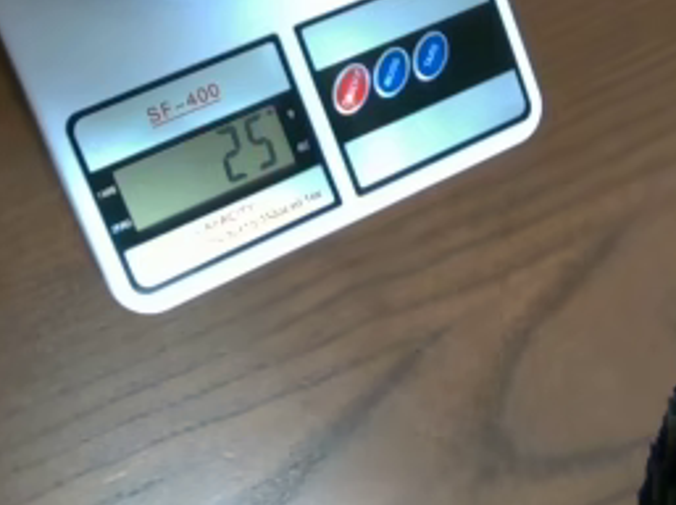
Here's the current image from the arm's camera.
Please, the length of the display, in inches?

2.0

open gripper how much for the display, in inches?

0.7

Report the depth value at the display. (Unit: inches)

9.7

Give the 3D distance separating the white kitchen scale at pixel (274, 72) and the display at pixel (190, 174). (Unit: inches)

1.6

